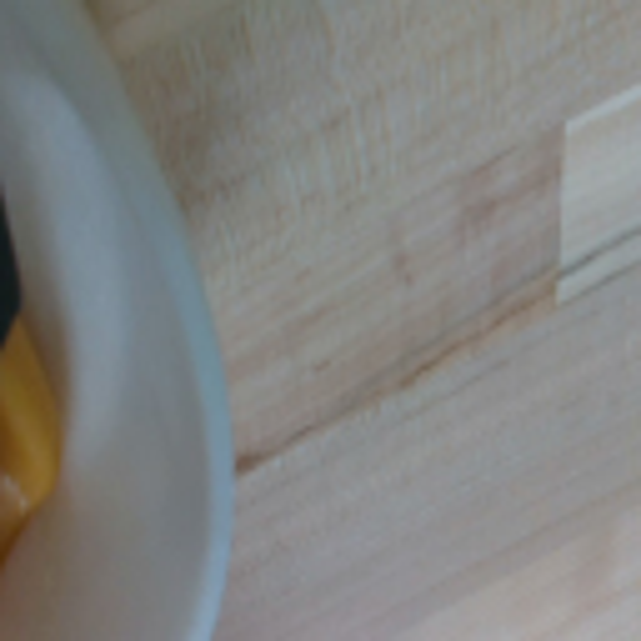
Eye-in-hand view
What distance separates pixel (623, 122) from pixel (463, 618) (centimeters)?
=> 12.3
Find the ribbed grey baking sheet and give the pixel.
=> Not in the image
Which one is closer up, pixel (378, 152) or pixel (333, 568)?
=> pixel (378, 152)
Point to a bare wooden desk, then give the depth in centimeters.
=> (428, 302), 13.0 cm
